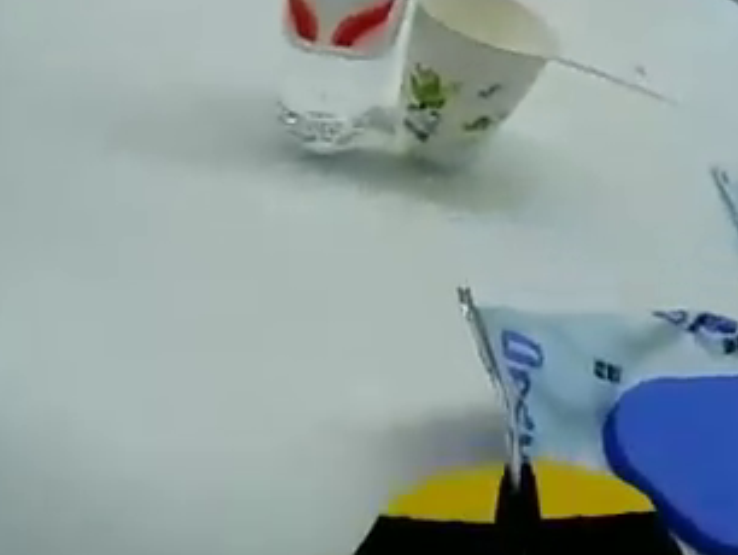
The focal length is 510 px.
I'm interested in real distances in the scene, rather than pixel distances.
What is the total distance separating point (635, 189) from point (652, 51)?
0.844 feet

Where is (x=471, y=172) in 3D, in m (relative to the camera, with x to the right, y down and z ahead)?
(0.055, -0.057, 0.268)

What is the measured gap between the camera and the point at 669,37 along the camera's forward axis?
1.531 feet

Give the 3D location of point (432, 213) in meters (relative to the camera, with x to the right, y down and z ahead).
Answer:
(0.031, -0.031, 0.247)

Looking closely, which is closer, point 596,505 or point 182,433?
point 596,505

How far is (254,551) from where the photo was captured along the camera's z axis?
15.1 cm

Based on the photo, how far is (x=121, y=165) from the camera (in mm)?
232

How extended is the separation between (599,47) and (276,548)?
45.9cm

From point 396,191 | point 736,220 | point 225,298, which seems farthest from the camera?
point 736,220

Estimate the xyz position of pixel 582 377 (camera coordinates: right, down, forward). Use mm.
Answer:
(67, 33, 151)

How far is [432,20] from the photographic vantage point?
0.199 m

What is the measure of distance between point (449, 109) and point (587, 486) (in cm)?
18.7

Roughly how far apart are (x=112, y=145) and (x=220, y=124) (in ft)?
0.202

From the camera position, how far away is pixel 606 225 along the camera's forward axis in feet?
0.858

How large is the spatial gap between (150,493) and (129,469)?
12mm

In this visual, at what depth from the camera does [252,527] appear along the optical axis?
0.510 feet

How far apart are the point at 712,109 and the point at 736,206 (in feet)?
0.495

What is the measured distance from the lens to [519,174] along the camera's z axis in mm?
274

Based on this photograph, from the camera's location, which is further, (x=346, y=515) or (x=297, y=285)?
(x=297, y=285)

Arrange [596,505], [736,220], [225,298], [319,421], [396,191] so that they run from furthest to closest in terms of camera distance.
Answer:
[736,220] > [396,191] > [225,298] > [319,421] > [596,505]

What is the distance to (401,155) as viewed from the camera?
26.7cm

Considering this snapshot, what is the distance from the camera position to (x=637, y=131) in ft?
1.072

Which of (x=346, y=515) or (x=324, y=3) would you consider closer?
(x=346, y=515)
